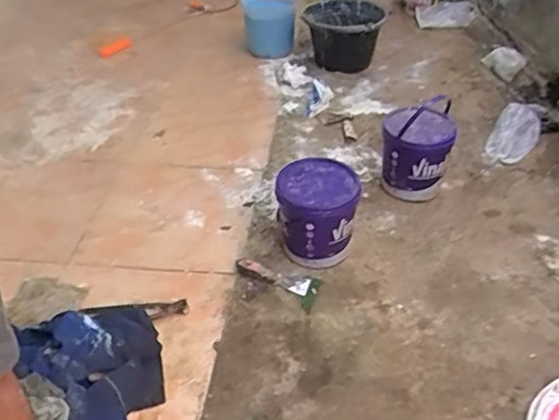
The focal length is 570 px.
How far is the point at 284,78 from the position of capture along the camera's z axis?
203.5 cm

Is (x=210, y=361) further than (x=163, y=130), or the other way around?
(x=163, y=130)

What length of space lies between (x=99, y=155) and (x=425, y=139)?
944 millimetres

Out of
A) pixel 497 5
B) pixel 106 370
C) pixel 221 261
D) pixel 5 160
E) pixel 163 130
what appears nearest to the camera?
pixel 106 370

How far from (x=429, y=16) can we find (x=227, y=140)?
1262mm

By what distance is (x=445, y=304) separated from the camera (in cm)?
123.7

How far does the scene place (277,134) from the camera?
1.785 m

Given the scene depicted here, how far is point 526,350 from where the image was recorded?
112.2cm

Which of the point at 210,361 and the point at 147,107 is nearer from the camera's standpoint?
the point at 210,361

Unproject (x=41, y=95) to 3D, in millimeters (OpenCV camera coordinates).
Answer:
(-820, -394, 2038)

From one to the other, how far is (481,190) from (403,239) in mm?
337

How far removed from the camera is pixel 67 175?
5.421ft

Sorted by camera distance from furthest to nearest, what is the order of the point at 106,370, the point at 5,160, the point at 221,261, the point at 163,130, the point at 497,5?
the point at 497,5 → the point at 163,130 → the point at 5,160 → the point at 221,261 → the point at 106,370

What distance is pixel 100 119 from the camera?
1.943 m

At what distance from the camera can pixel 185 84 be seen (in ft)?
6.884

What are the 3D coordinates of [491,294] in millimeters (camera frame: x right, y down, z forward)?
(469, 186, 1242)

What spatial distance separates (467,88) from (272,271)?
113.2 centimetres

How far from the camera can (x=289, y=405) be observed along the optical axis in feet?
3.481

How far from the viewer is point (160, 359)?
114.5 centimetres

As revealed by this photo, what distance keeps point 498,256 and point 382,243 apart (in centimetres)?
27.3

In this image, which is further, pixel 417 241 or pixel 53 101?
pixel 53 101

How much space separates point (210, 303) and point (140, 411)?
0.279 metres

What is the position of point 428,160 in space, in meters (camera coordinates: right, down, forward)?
(0.368, -0.123, 1.400)
